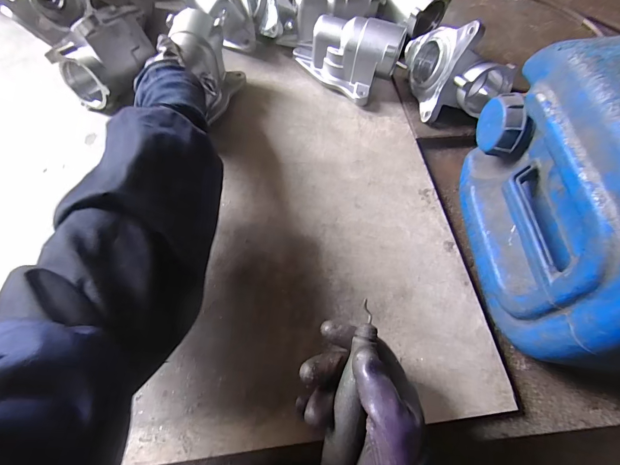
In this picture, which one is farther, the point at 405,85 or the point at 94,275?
the point at 405,85

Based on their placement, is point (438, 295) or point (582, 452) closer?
point (438, 295)

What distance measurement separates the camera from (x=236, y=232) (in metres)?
0.417

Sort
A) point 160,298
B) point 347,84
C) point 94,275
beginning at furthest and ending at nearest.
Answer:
point 347,84 > point 160,298 > point 94,275

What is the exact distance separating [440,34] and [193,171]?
0.439 m

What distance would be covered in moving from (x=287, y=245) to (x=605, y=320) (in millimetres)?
301

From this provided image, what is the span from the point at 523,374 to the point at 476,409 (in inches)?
3.02

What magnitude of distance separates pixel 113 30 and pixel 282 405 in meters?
0.554

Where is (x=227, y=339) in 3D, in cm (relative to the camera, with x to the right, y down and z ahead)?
(-8.7, 11.2, 35.2)

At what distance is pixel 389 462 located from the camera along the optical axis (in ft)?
0.749

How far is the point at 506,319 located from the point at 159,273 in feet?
1.110

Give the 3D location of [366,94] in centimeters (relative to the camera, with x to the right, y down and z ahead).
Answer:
(9.0, -21.9, 53.0)

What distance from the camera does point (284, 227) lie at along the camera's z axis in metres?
0.426

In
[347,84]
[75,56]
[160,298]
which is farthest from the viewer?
[347,84]

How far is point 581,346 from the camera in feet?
0.875

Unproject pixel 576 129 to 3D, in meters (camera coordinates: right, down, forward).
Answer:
(0.214, -0.082, 0.268)

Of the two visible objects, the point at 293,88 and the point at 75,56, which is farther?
the point at 293,88

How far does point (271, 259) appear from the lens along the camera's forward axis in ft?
1.317

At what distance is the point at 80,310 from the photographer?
0.627 ft

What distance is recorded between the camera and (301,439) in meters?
0.311

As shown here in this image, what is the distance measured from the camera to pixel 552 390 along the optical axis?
362mm

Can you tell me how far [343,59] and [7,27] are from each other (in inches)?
23.96

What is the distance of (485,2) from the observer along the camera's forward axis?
712mm
